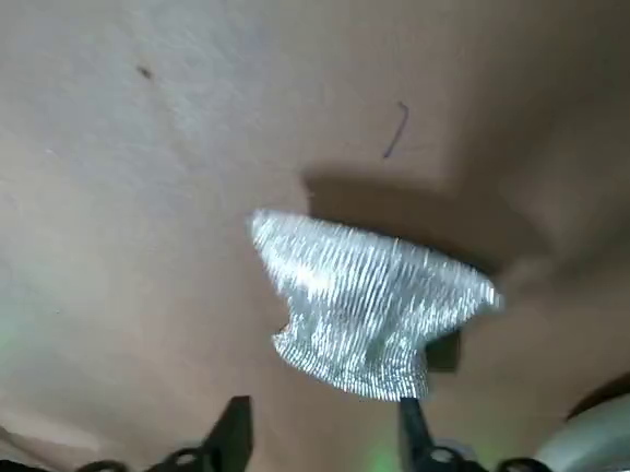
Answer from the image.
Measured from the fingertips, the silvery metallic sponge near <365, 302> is 4.3 cm away.
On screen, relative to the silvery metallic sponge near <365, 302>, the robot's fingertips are lower.
